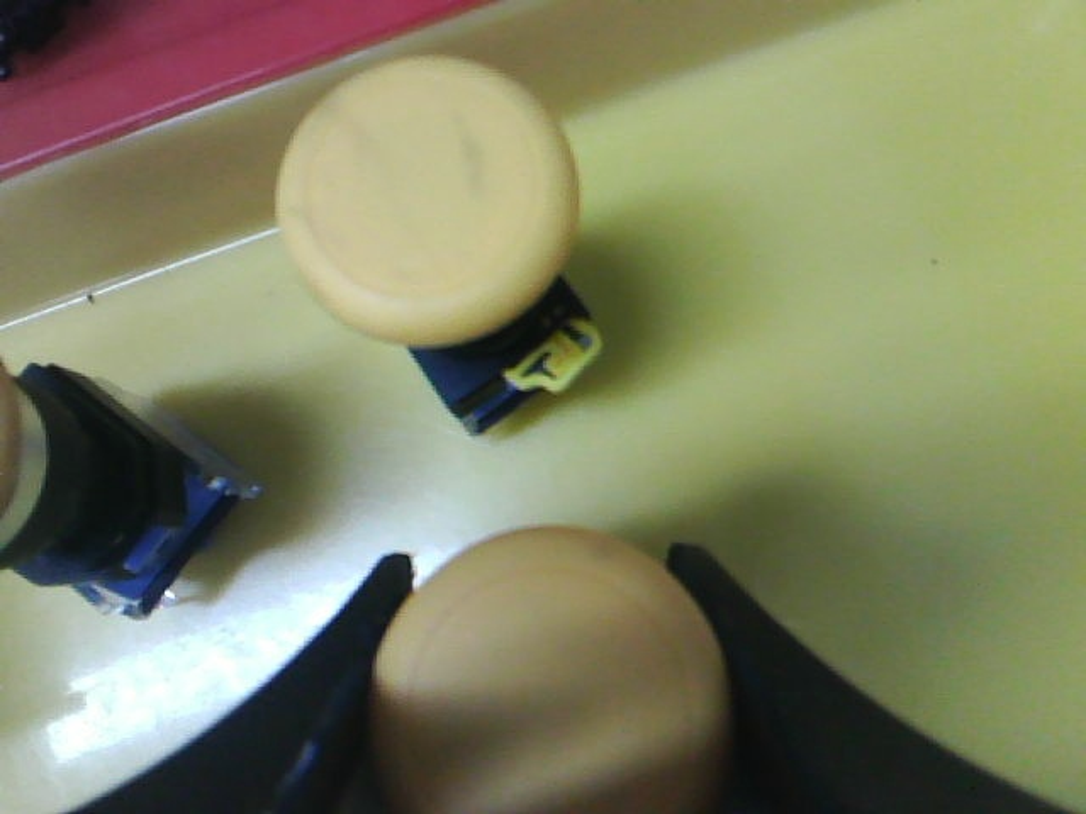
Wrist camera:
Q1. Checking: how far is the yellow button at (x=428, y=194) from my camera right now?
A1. 10.3 cm.

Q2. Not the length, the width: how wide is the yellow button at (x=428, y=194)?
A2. 3.7 cm.

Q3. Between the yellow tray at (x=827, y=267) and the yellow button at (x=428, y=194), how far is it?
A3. 10.2 cm.

